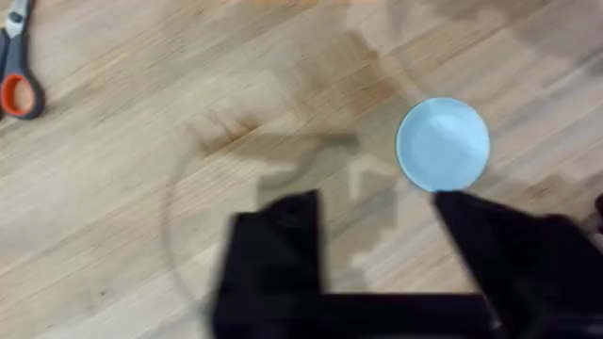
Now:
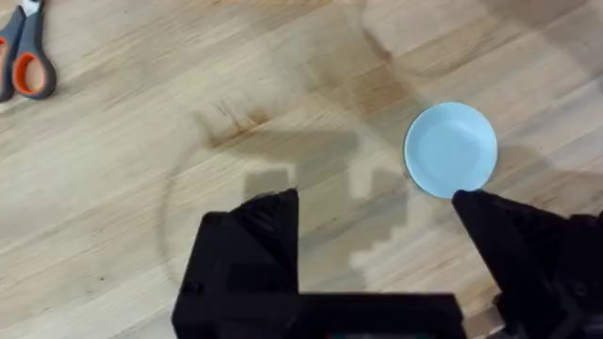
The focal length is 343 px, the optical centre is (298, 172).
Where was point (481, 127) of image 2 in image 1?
[471, 120]
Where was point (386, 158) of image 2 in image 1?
[378, 157]
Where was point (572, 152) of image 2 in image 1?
[563, 139]
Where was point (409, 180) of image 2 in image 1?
[403, 177]
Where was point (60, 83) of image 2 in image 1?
[49, 102]
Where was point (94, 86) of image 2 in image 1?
[83, 102]
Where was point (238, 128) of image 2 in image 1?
[230, 135]
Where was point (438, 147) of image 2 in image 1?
[429, 143]
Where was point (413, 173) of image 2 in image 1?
[406, 170]
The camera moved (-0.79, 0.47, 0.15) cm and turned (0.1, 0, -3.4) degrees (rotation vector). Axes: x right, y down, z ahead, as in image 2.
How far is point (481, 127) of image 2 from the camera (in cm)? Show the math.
In image 1: (471, 120)
Lens distortion: small
Corrected for the turn = (471, 120) rotated by (-0.1, 0, 3.4) degrees = (474, 131)
Disparity in x = 474 − 481 = -7 px, too small to triangulate
Depth by eye ≈ 41.1 cm
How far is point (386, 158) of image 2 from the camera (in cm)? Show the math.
In image 1: (378, 157)
Lens distortion: small
Corrected for the turn = (378, 157) rotated by (-0.1, 0, 3.4) degrees = (379, 162)
Disparity in x = 379 − 386 = -7 px, too small to triangulate
Depth by eye ≈ 41.0 cm
